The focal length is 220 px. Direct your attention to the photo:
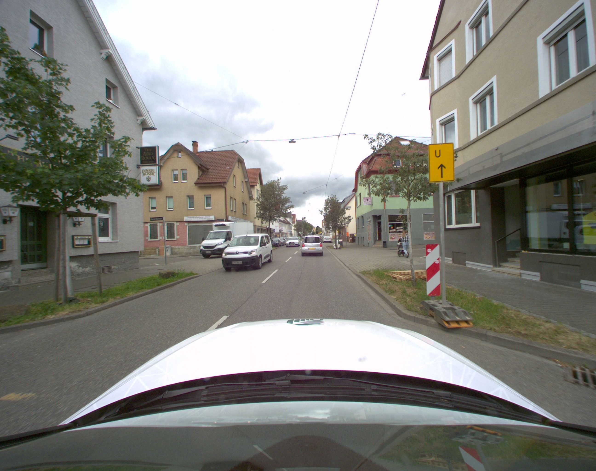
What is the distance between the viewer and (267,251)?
12.6 meters

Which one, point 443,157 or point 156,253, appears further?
point 156,253

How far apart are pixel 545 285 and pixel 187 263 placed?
54.4ft

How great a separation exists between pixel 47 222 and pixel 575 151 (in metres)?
15.7

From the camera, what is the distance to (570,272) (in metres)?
5.46

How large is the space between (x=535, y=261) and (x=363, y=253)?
1170 centimetres

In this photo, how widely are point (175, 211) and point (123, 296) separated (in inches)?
821

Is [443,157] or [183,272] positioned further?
[183,272]

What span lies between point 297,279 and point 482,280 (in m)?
5.63

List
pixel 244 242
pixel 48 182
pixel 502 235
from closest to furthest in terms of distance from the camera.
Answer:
pixel 48 182
pixel 502 235
pixel 244 242

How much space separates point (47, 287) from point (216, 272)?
5404 millimetres

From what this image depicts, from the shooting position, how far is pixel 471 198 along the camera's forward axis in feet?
29.1

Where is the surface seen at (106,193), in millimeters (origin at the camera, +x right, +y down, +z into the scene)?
(-4982, -1028, 5685)

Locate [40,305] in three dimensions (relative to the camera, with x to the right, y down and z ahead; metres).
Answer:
(-6.28, 1.67, 5.35)

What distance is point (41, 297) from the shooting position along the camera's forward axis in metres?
6.38

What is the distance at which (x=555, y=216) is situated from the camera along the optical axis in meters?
18.1

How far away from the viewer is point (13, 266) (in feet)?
23.4

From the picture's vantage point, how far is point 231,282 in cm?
786

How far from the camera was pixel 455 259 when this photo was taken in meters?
9.92

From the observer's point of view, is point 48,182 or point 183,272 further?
point 183,272

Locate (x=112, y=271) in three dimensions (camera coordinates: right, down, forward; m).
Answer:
(-9.00, 1.72, 10.55)

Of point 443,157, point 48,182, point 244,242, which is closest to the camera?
point 443,157

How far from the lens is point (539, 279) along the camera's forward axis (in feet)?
20.3
